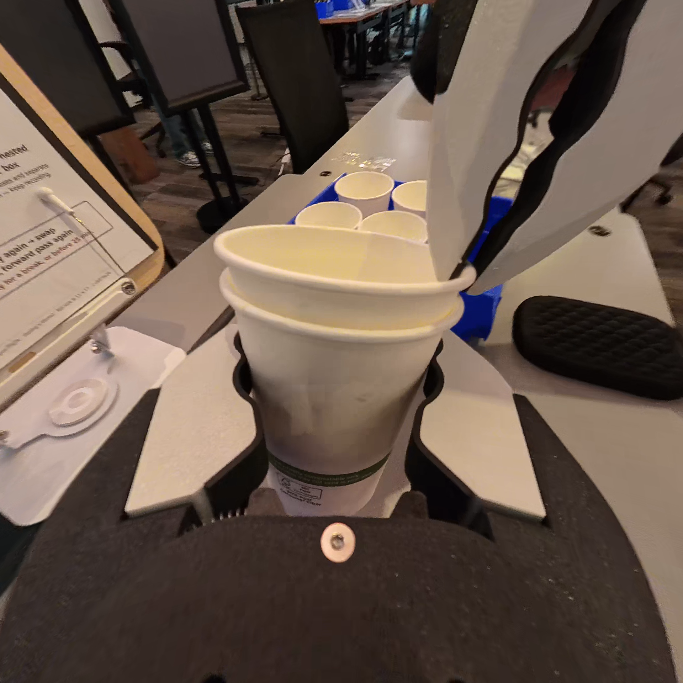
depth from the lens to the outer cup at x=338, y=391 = 88 millimeters
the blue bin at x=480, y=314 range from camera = 321 millimeters
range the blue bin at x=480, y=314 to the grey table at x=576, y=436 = 160 millimeters
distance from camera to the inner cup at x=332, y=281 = 67 millimeters
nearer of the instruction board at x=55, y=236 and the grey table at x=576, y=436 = the instruction board
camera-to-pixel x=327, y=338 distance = 73 millimeters
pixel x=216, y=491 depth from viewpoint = 63 millimeters
